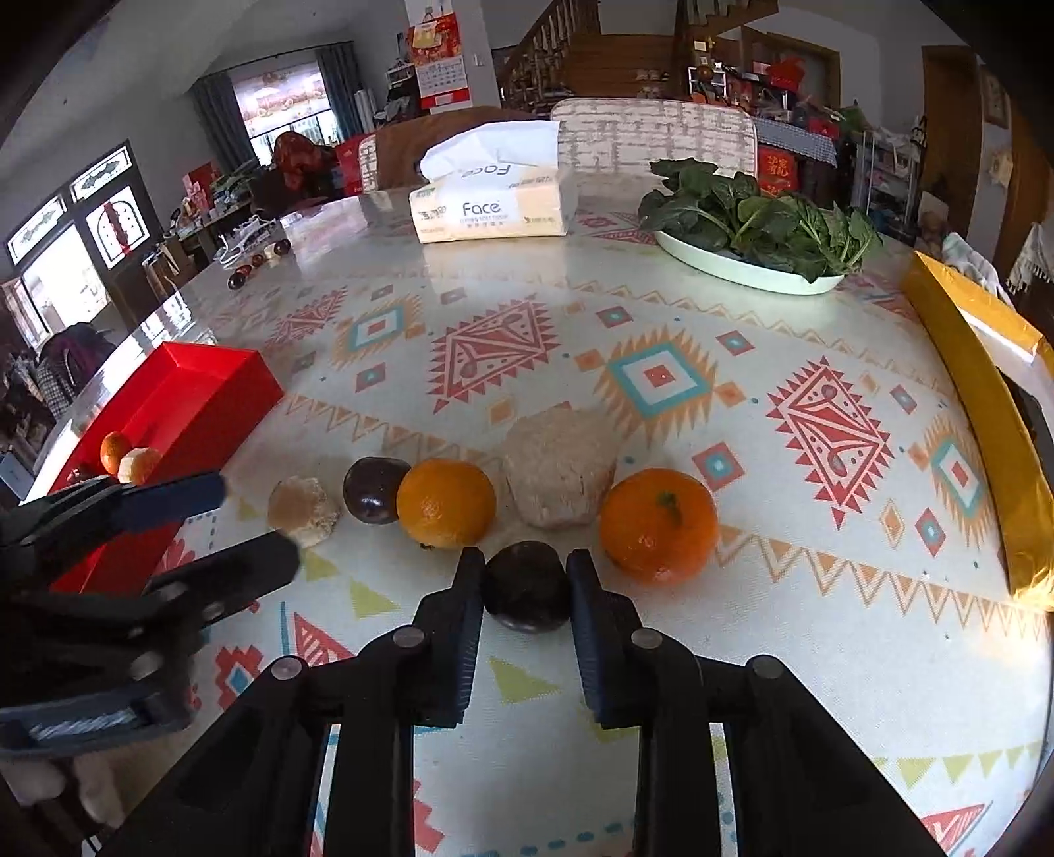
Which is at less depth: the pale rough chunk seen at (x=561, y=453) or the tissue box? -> pale rough chunk
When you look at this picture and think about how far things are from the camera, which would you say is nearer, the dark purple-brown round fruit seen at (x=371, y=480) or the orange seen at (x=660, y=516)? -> orange
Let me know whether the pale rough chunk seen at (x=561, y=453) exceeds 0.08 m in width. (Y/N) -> N
